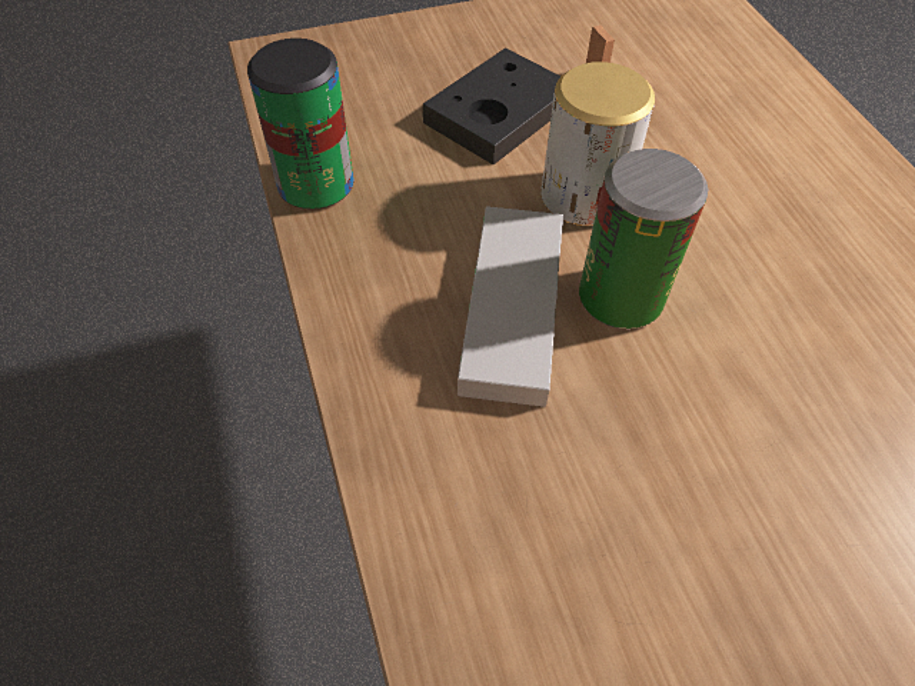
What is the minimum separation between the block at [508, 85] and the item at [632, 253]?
15 cm
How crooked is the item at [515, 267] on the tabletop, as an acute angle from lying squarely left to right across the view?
82°
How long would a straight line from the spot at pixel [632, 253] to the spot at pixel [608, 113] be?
11 cm
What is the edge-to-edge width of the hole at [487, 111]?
4 cm
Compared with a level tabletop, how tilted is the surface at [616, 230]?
90°
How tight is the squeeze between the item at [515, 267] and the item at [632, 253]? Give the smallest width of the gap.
2 cm
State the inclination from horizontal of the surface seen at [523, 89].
0°
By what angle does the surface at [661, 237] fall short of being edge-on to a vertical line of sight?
0°
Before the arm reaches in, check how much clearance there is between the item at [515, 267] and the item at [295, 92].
12 cm
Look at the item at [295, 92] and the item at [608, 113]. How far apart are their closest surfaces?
16 cm
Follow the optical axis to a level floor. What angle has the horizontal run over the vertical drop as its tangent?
35°
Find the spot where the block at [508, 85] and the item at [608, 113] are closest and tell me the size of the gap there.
5 cm
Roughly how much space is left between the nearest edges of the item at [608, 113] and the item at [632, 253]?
4 cm
